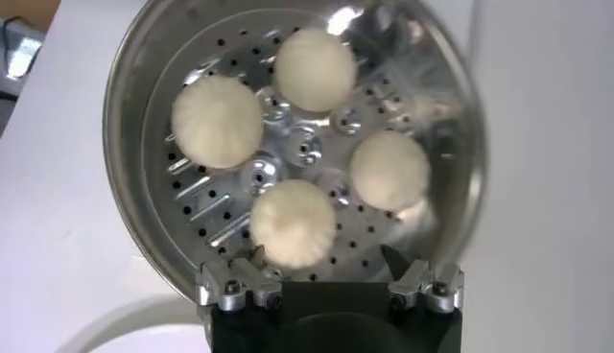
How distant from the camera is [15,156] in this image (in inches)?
14.16

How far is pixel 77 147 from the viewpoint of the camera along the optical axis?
1.237ft

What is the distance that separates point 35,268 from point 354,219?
0.362m

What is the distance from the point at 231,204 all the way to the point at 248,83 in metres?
0.114

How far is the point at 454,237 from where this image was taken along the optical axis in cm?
27.4

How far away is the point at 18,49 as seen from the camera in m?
0.851

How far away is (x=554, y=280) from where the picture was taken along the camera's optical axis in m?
0.544

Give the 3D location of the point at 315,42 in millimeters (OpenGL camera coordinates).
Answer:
(4, 120, -279)

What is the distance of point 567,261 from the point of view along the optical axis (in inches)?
21.96

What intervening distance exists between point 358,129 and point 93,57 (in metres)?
0.347

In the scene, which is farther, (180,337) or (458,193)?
(180,337)

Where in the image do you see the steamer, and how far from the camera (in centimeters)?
(129, 105), 21.9 centimeters

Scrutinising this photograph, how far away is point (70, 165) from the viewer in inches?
14.68

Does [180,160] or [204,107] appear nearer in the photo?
[204,107]

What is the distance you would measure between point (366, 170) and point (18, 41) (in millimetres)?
1078

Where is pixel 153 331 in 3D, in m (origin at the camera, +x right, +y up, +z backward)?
(-0.181, -0.176, -0.358)

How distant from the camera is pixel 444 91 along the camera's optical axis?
0.979 ft

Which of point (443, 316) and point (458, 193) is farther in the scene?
point (458, 193)
